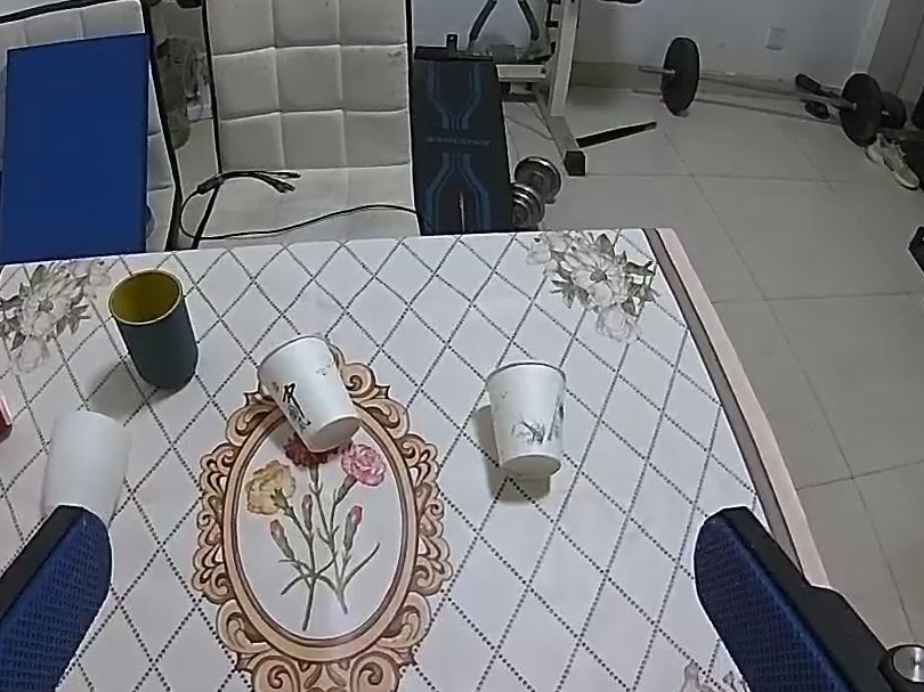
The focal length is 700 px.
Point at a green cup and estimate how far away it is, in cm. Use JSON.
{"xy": [154, 330], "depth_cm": 61.2}
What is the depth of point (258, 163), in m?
1.43
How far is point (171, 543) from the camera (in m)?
0.56
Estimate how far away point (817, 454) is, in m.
1.44
